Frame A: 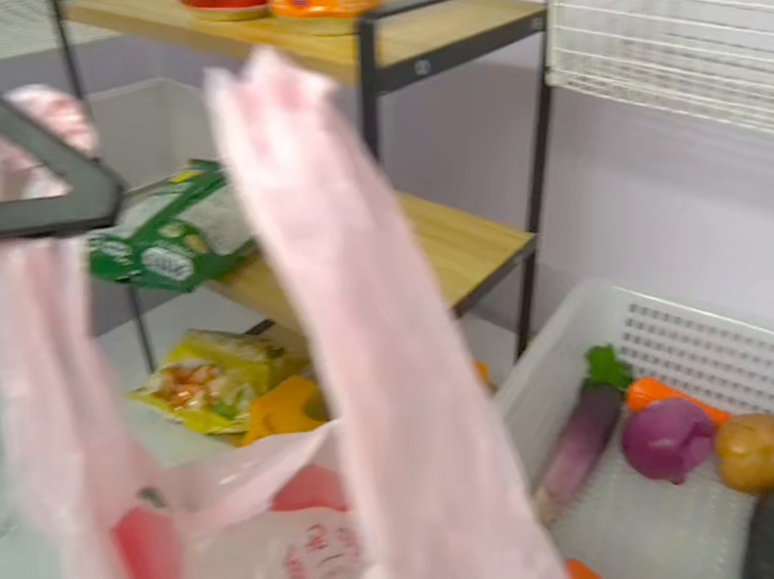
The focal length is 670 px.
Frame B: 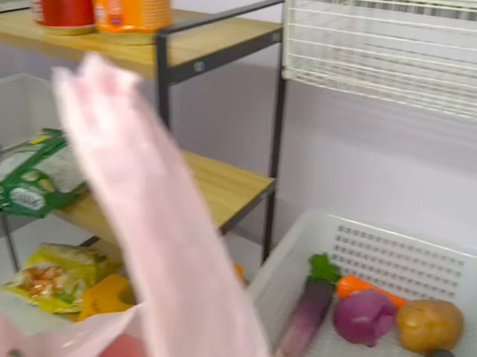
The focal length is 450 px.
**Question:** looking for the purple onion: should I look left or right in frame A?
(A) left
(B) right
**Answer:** B

